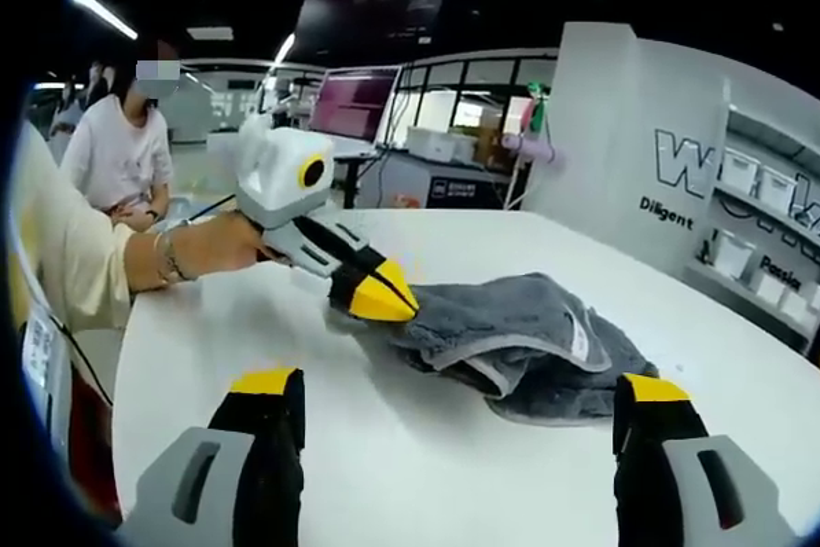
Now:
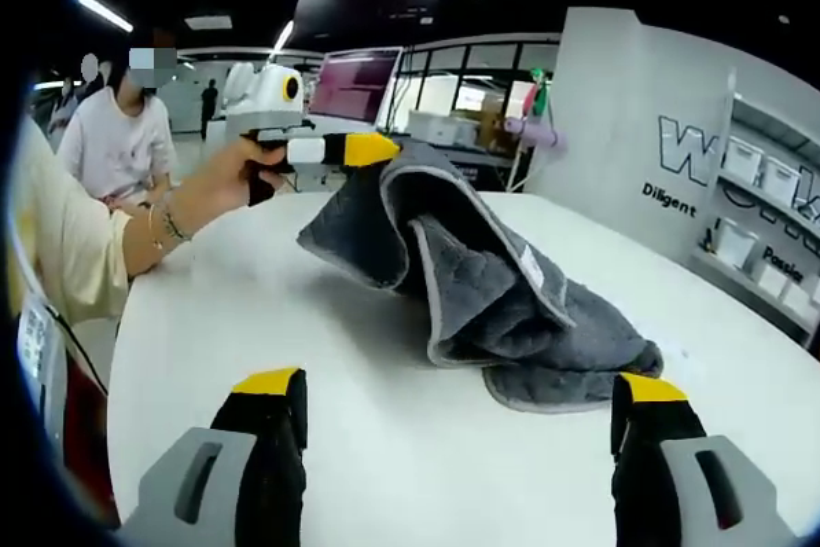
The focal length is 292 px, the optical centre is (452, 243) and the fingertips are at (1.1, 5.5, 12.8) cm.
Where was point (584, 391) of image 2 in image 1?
[578, 407]
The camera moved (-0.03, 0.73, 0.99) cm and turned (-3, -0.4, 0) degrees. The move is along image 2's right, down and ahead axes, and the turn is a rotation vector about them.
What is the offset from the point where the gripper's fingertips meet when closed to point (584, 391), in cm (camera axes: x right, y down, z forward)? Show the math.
Match in image 1: (578, 407)
Lens distortion: too large to triangulate
Estimated depth: about 21.7 cm
Right of the camera: about 11.8 cm
Down from the camera: about 13.1 cm
From the fingertips = (right, down, depth) - fingertips = (11.8, 13.1, 21.7) - (1.1, 5.5, 12.8) = (10.7, 7.6, 8.9) cm
Between the fingers? no
